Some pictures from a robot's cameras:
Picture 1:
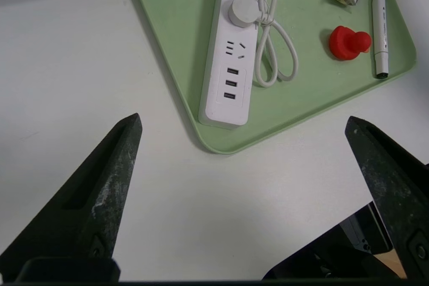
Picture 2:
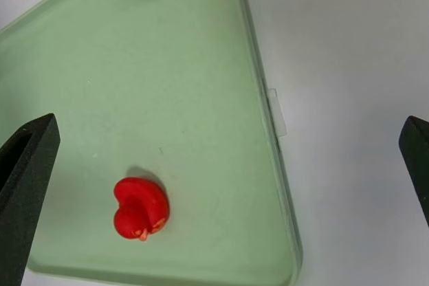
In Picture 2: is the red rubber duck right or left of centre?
Left.
